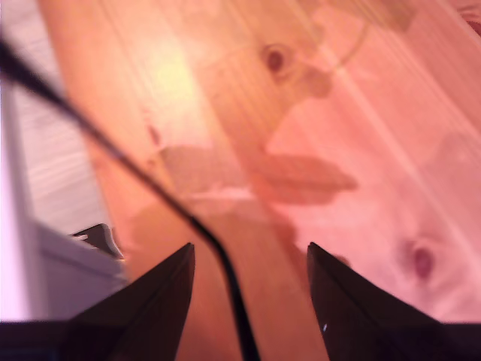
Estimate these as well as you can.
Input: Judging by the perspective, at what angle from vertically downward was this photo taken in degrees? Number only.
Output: 21
